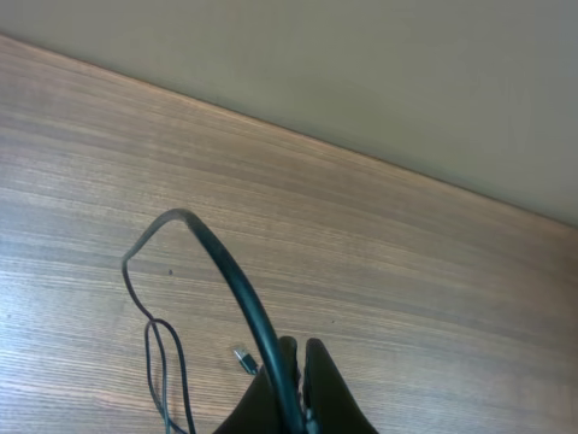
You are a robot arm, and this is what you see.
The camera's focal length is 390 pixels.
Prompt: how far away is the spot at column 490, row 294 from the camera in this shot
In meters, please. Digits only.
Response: 0.588

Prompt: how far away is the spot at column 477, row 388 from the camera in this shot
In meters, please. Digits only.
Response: 0.519

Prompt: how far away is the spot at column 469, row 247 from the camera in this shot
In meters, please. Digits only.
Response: 0.609

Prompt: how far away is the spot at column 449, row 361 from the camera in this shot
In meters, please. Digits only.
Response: 0.521

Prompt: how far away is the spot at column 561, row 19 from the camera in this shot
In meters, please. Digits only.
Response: 0.380

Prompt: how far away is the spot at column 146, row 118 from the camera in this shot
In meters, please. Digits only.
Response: 0.506

